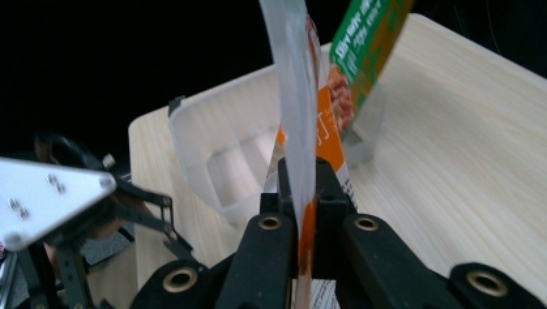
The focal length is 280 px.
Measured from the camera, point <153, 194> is 24.1 cm away.
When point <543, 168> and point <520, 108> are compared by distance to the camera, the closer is point <543, 168>.
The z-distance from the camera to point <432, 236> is 29.3 cm.
